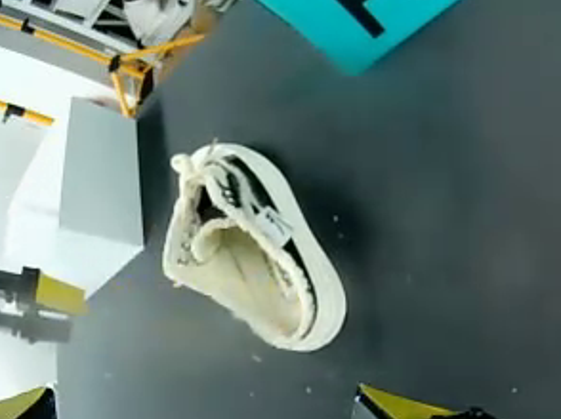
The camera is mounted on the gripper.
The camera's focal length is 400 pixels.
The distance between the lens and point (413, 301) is 11.5 inches.
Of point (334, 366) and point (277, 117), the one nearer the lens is point (334, 366).
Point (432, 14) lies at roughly 13.2 inches from the camera.
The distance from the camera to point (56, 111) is 78.2 inches.
